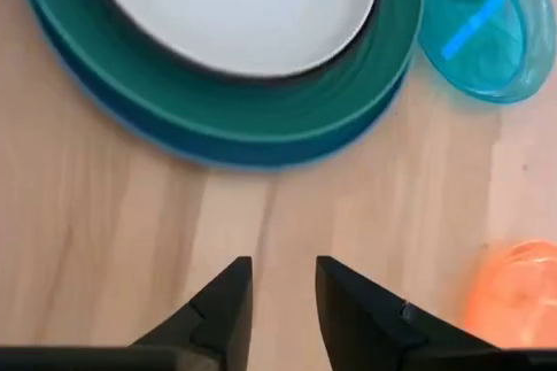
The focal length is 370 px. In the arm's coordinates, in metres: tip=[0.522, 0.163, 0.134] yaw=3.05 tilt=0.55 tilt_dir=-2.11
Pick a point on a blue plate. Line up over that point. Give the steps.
Blue plate: at (221, 144)
Spot straight below the gripper: (210, 260)
Error right in the image: about 0.001 m
Error up in the image: about 0.068 m
Image right, in the arm's axes = (cos(yaw), sin(yaw)) = (cos(3.05), sin(3.05)) = (-0.996, 0.091)
Image up, in the arm's axes = (-sin(yaw), cos(yaw)) = (-0.091, -0.996)
Move = error right * image right + error up * image up = 0.001 * (-0.996, 0.091) + 0.068 * (-0.091, -0.996) = (-0.007, -0.068) m
Goal = tip + move = (0.522, 0.163) + (-0.007, -0.068) = (0.515, 0.095) m
Distance to move = sqrt((-0.007)^2 + (-0.068)^2) = 0.068 m
Already lined up (within 0.02 m)? 0.068 >= 0.02, so no
